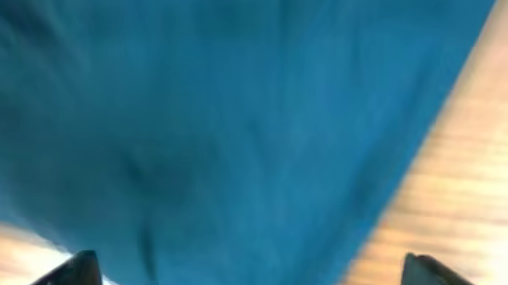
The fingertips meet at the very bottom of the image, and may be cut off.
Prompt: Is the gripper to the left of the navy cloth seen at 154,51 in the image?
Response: no

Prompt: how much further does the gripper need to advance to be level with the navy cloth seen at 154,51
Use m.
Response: around 0.109 meters

